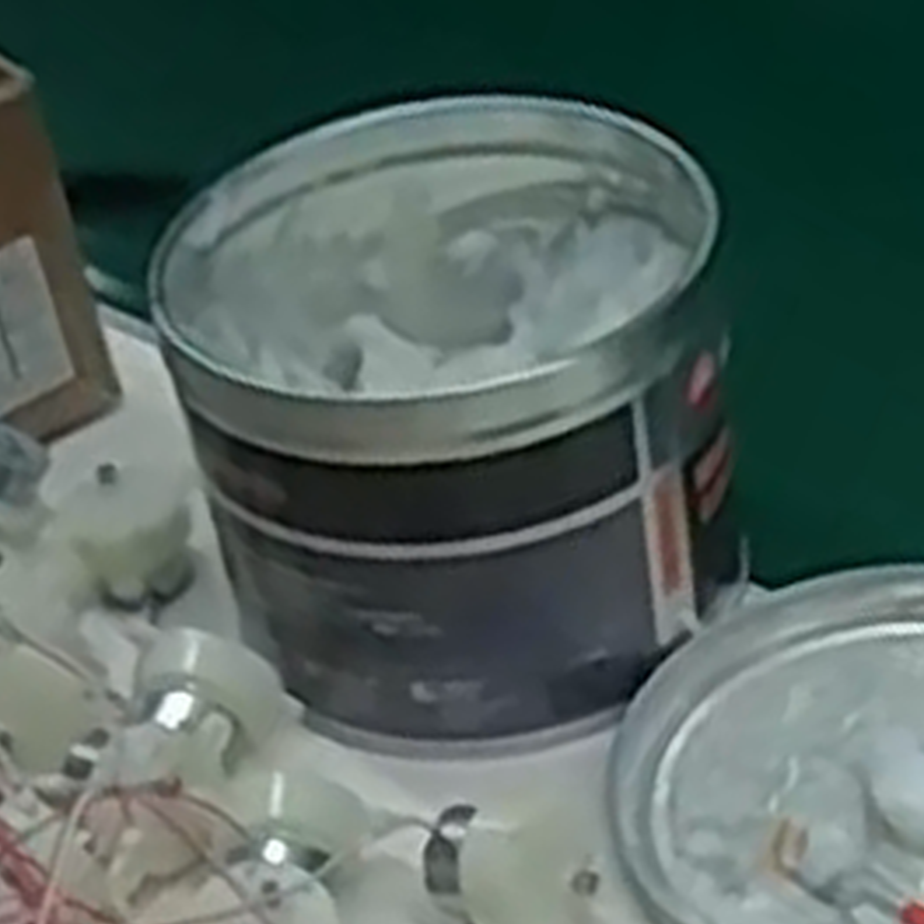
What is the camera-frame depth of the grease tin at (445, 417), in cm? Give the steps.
Opposite edges: (445, 95), (445, 743)
Real span across the line of sight ≈ 15.6 cm
Span in pixels = 743 − 95 = 648 px
Focal length ≈ 2220 px
Depth = focal length × real span ÷ span in pixels = 2220 × 15.6 ÷ 648 = 53.4 cm
